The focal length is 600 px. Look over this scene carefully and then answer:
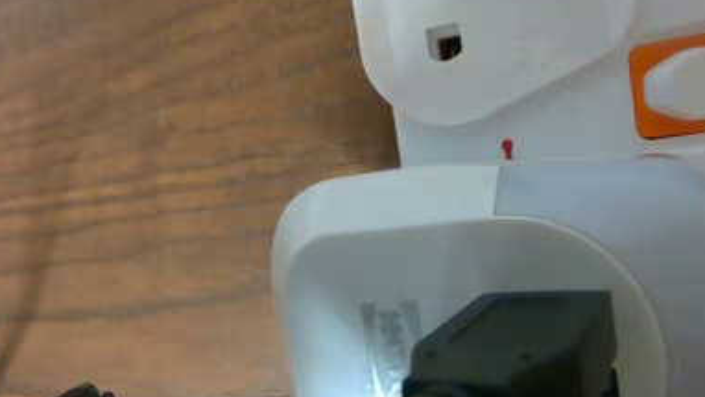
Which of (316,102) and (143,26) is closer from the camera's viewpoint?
(316,102)

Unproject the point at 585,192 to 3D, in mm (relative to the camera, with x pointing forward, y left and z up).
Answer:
(73, -29, 1)

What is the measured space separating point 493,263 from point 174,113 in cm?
12.1

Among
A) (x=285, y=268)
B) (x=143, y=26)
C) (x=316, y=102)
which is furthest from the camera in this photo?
(x=143, y=26)

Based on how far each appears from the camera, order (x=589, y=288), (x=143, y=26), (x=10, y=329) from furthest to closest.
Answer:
1. (x=10, y=329)
2. (x=143, y=26)
3. (x=589, y=288)

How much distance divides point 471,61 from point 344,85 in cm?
4.9

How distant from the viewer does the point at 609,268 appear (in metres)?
0.068

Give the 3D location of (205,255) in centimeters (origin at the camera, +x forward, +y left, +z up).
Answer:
(17.0, 4.1, -1.6)

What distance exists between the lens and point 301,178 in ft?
0.506

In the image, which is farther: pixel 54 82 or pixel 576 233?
pixel 54 82

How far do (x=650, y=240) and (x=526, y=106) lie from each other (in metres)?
0.039

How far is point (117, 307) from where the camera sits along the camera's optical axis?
7.39 inches

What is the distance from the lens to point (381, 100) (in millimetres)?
143

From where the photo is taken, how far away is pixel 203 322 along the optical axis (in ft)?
0.570

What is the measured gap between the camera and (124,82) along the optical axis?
17.5cm

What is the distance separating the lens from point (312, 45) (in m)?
0.148

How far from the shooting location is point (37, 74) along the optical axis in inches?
7.48

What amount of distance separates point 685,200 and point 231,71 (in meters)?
0.120

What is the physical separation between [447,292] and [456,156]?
0.038 metres

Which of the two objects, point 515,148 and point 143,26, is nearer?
point 515,148

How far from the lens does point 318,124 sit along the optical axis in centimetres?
15.0

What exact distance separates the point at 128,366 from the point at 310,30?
118 mm

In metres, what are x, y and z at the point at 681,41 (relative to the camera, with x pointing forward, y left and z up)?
(0.091, -0.052, 0.025)
